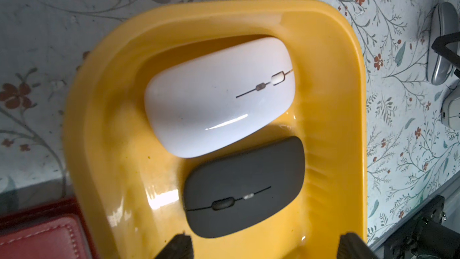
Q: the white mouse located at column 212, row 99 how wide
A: around 5.5 centimetres
